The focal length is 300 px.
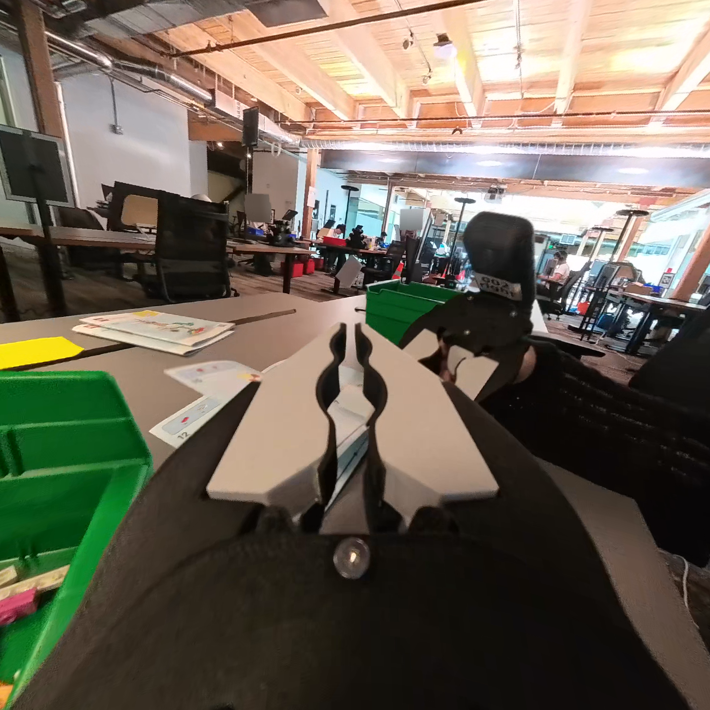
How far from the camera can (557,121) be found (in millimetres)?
4671

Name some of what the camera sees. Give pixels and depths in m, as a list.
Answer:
- grey table (269, 315): 0.647 m
- green bin (65, 442): 0.149 m
- yellow sheet (34, 351): 0.355 m

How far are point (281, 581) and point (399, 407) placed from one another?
50 millimetres

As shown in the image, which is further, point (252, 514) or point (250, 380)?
point (250, 380)

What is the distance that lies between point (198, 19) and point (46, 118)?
2110 mm

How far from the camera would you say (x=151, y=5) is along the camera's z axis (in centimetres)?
273.2

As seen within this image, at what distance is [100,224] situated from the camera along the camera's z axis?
405.4 centimetres

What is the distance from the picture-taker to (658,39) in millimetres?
3314

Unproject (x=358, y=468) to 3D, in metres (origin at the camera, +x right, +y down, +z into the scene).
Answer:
(0.003, 0.098, 0.257)

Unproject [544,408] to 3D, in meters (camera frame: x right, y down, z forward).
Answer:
(0.205, 0.058, 0.323)

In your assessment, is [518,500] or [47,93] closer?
[518,500]

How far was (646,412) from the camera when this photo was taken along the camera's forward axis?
308 millimetres

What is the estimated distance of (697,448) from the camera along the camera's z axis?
28.0 centimetres

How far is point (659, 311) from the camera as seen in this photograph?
3484 millimetres

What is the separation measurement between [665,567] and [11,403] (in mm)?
405

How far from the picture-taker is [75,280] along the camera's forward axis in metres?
3.378

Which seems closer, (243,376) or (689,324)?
(243,376)

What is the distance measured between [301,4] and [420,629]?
374.9cm
